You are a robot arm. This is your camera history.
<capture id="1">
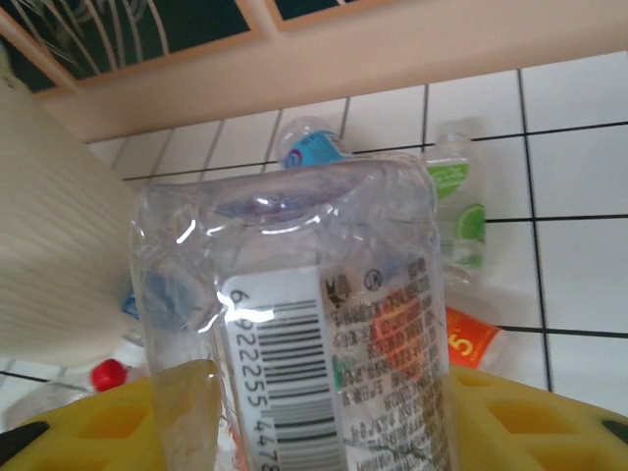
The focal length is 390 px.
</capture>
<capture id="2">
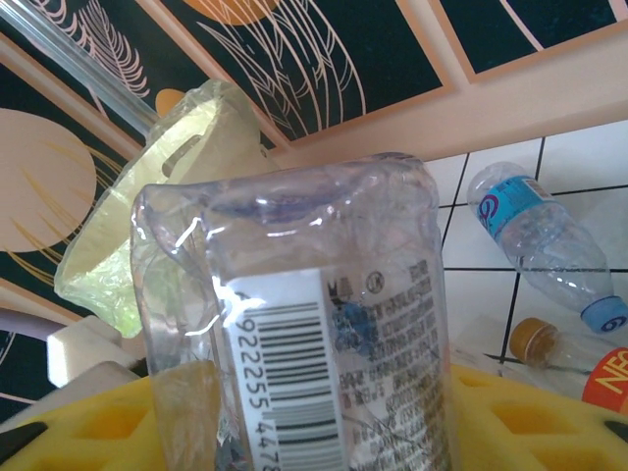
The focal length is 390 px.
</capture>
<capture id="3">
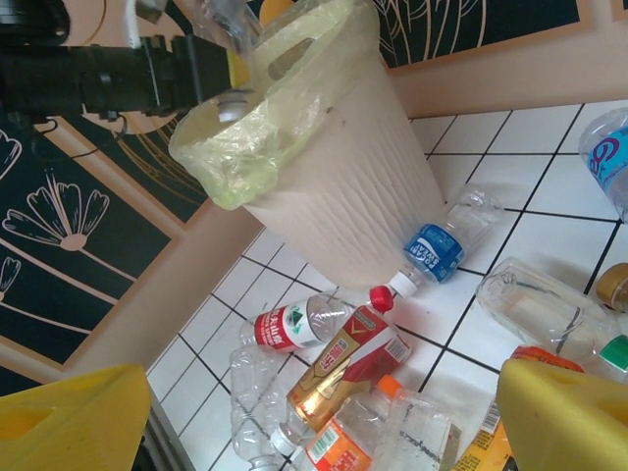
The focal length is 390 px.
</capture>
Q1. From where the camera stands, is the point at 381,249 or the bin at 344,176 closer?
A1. The bin at 344,176.

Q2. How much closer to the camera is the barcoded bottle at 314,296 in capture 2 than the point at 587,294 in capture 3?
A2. 316 millimeters.

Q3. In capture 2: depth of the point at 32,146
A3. 688 millimeters.

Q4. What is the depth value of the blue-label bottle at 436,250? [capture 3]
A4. 443 millimeters.

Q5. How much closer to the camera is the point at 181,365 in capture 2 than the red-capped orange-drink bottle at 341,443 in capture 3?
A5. 296 millimeters.

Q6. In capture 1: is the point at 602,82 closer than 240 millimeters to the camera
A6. Nope.

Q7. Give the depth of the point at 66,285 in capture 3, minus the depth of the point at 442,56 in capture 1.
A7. 261 millimeters.

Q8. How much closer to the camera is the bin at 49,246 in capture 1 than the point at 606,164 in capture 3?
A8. 56 millimeters.

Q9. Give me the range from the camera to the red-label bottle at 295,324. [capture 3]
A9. 501 millimeters.

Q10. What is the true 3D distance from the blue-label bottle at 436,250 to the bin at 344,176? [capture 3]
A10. 140 millimeters.

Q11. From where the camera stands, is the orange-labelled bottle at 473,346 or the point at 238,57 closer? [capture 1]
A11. The orange-labelled bottle at 473,346.

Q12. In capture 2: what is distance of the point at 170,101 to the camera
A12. 759 millimeters.

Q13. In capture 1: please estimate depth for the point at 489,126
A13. 403 millimeters.

